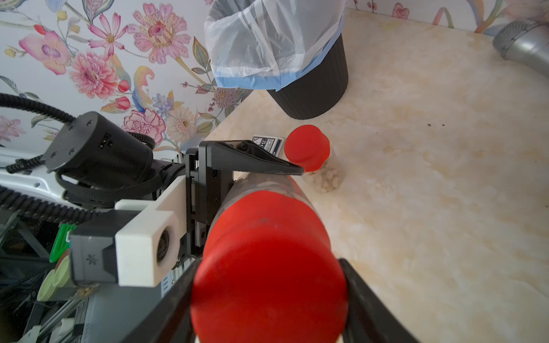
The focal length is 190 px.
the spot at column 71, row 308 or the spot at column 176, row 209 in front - The spot at column 176, row 209.
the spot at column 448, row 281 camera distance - 24.7 centimeters.
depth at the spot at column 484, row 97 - 30.9 centimeters.
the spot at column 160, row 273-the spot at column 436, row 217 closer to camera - The spot at column 160, row 273.
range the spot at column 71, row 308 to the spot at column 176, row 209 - 94.4 centimeters.
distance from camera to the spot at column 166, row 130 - 72.1 centimeters.
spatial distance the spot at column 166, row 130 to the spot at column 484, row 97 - 83.9 centimeters.
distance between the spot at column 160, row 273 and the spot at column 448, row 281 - 33.5 centimeters.
